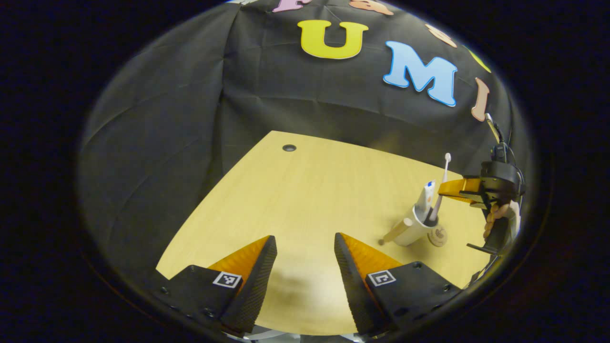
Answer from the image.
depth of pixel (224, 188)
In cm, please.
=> 39.2 centimeters
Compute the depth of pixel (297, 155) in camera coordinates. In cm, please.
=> 56.5 centimeters
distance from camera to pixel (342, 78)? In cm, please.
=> 55.8 centimeters
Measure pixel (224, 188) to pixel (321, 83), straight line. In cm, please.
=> 65.6 centimeters
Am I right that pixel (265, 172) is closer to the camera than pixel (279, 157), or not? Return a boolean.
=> true
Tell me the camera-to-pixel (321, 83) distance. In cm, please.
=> 59.8 centimeters
